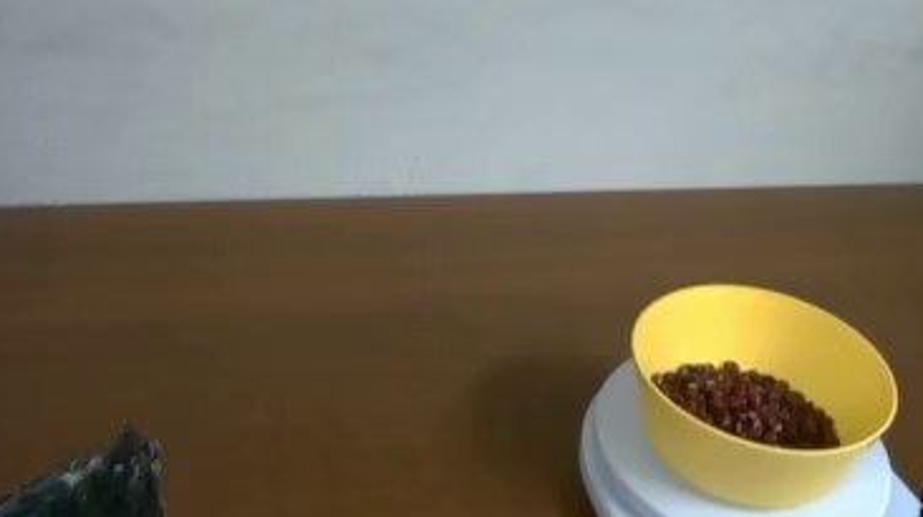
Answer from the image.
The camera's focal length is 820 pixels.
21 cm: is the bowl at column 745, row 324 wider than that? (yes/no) No.
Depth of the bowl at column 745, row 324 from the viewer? 16.7 in.
